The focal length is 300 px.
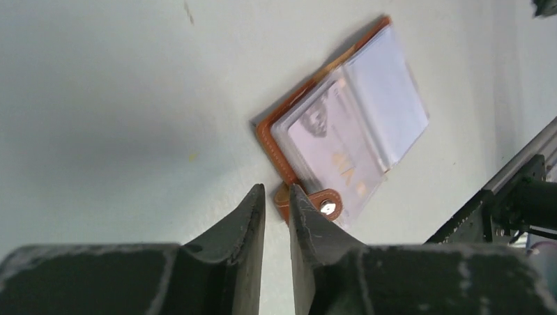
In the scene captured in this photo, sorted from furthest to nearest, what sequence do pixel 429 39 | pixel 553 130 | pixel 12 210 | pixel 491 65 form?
pixel 553 130 > pixel 491 65 > pixel 429 39 > pixel 12 210

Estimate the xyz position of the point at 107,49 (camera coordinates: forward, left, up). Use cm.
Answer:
(13.5, 7.8, 4.9)

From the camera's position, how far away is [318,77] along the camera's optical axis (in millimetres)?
202

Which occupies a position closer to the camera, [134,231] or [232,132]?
[134,231]

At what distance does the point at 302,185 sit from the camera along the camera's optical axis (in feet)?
0.642

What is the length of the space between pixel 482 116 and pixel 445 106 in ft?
0.287

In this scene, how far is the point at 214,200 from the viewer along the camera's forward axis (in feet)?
0.554

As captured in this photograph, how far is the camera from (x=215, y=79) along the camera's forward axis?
6.48 inches

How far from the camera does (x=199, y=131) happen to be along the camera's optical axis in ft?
0.531

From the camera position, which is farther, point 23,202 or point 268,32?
point 268,32

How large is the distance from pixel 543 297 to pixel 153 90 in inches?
6.07

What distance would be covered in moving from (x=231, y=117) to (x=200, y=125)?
0.061 feet

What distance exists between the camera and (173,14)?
150 mm

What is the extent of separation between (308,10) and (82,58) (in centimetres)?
13.7

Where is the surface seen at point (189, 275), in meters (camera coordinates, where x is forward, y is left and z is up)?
(0.039, 0.012, -0.016)

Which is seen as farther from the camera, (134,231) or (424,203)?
(424,203)

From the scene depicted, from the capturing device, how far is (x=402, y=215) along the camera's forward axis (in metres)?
0.273

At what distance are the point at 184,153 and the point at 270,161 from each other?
0.179 feet

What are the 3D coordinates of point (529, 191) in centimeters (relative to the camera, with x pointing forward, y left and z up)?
(39.1, -33.2, -4.5)

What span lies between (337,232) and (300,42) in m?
0.146

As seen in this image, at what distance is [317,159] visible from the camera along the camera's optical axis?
0.632 feet

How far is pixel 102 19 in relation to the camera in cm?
13.3

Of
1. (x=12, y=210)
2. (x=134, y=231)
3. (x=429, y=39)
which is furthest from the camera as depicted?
(x=429, y=39)
